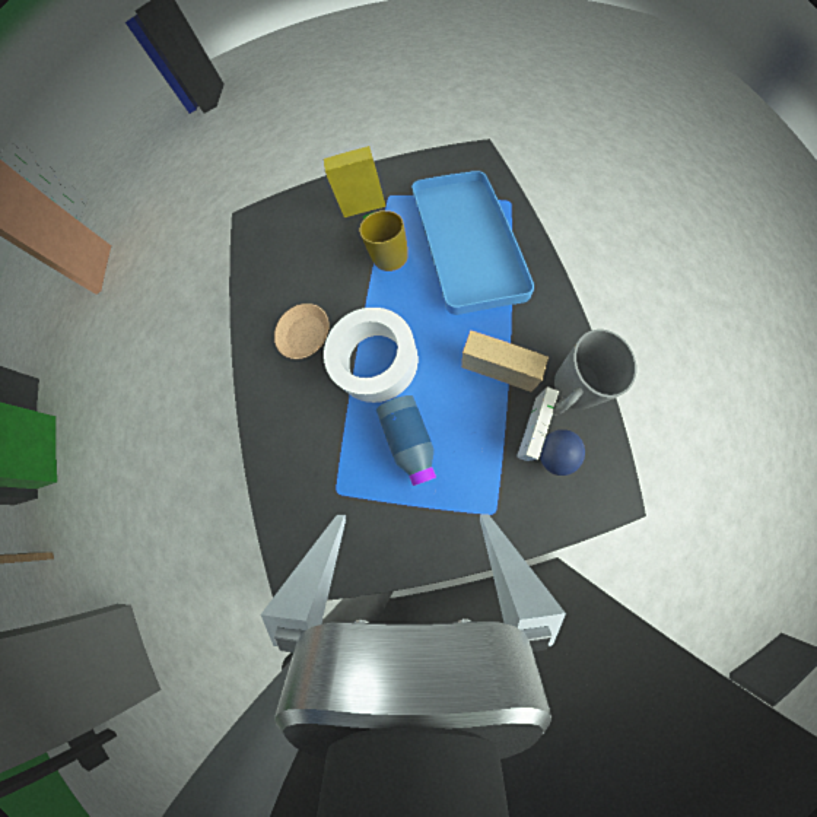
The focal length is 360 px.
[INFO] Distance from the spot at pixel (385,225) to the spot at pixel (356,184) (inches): 3.6 inches
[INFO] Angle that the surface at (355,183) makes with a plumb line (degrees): 0°
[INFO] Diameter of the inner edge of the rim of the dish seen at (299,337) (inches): 3.3 inches
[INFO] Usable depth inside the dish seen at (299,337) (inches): 0.6 inches
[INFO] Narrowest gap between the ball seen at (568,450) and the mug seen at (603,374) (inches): 0.7 inches
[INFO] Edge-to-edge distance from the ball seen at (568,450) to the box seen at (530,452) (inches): 0.2 inches
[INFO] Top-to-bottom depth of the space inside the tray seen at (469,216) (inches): 0.9 inches
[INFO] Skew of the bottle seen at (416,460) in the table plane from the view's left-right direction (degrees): 69°
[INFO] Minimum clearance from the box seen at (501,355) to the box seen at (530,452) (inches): 0.4 inches
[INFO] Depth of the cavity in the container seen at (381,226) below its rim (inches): 2.9 inches
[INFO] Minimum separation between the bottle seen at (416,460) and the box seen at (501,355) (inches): 3.0 inches
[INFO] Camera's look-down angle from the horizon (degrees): 77°
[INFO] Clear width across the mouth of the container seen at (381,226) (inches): 2.3 inches
